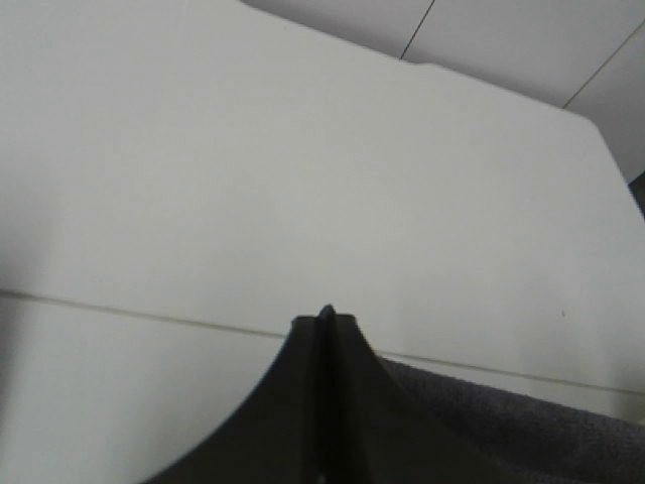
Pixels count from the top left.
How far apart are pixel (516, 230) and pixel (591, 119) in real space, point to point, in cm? 48.2
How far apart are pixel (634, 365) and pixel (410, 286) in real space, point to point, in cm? 31.4
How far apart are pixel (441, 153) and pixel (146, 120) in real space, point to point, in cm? 43.6
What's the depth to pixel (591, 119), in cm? 104.7
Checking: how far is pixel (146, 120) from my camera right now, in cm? 60.8
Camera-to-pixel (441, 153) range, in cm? 77.9
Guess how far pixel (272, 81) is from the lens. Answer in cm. 74.3
